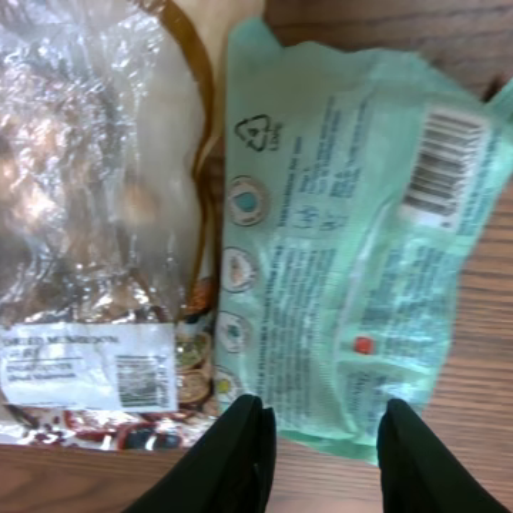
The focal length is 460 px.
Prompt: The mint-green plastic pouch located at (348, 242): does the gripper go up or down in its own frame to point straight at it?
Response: up

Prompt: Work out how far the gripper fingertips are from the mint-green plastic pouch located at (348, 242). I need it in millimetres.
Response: 44

